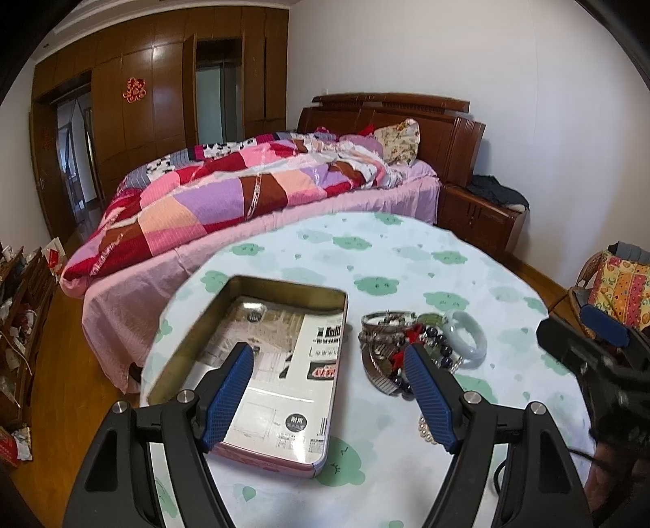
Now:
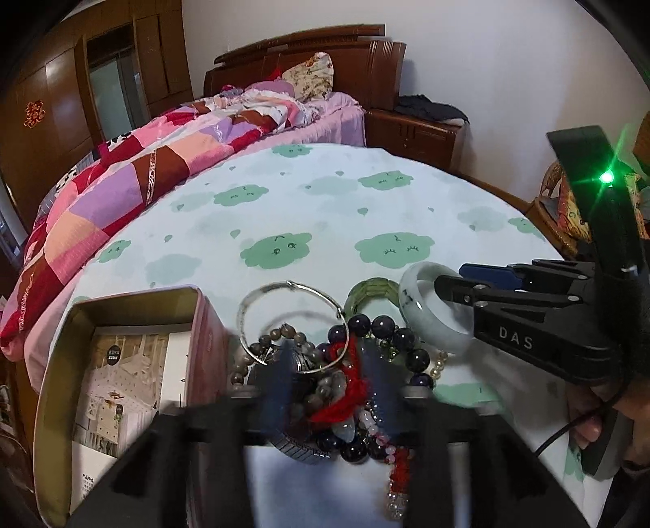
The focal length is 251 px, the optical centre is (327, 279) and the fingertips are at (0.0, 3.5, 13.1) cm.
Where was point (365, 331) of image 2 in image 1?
[423, 331]
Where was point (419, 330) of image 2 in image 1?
[450, 342]
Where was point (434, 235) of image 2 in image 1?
[470, 299]
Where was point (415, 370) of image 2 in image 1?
[444, 356]
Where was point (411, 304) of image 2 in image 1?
[450, 325]
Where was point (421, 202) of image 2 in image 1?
[469, 276]
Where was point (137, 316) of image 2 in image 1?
[280, 297]
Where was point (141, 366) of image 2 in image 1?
[280, 327]
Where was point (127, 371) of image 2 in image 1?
[267, 328]
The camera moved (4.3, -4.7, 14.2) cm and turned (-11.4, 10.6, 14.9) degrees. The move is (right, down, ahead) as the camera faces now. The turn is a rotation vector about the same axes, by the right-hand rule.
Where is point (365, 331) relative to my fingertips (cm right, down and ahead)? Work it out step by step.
In image 1: (423, 331)
Lens distortion: small
Corrected for the turn = (423, 331) rotated by (11.4, -10.6, -14.9) degrees = (375, 261)
Parallax in y = 261 - 331 = -70 px
Pixels from centre = 261 - 279 = -18 px
Depth = (focal length × move down - pixels from centre × move ahead) / parallax = (251 × (-4.7) - (-18) × 14.2) / (-70) = (-1179.7 - (-255.6)) / (-70) = -924.1 / (-70) = 13.2 cm
Right of the camera = (x - centre x) × depth / focal length = (365 - 327) × 13.2 / 251 = 2.0 cm
Down from the camera = (y - centre y) × depth / focal length = (331 - 279) × 13.2 / 251 = 2.7 cm
Offset = (right, down, depth) - fingertips = (2.0, 2.7, 13.2) - (0.0, 3.5, 13.1) = (2.0, -0.8, 0.1) cm
Would the fingertips close on that exact spot? maybe
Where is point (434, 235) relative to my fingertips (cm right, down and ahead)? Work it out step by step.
In image 1: (470, 299)
Lens distortion: too large to triangulate
Depth by eye ≈ 22.5 cm
Right of the camera ≈ 10.4 cm
Down from the camera ≈ -4.3 cm
Offset = (right, down, depth) - fingertips = (10.4, -4.3, 22.5) - (0.0, 3.5, 13.1) = (10.4, -7.8, 9.4) cm
Would the fingertips close on that exact spot? no
